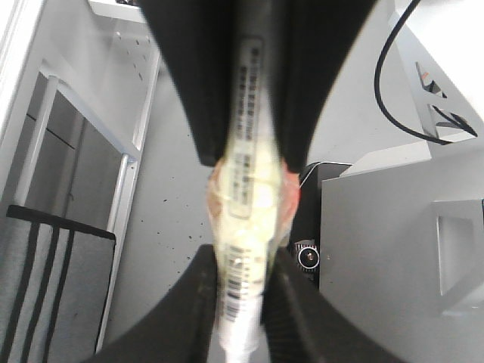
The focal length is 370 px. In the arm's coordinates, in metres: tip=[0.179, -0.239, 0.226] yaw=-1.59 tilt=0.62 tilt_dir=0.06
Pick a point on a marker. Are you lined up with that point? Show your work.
Marker: at (246, 189)
Spot straight below the gripper: (241, 272)
Error right in the image ~ 0.002 m
Error up in the image ~ 0.020 m
Image right, in the arm's axes = (cos(yaw), sin(yaw)) = (cos(-1.59), sin(-1.59)) = (-0.019, -1.000)
Image up, in the arm's axes = (-sin(yaw), cos(yaw)) = (1.000, -0.019)
Move = error right * image right + error up * image up = 0.002 * (-0.019, -1.000) + 0.020 * (1.000, -0.019) = (0.020, -0.002) m
Target = tip + move = (0.179, -0.239) + (0.020, -0.002) = (0.199, -0.241) m
Length of the move = sqrt(0.020**2 + (-0.002)**2) = 0.02010 m
Lined up (within 0.02 m)? 0.02010 >= 0.02, so no
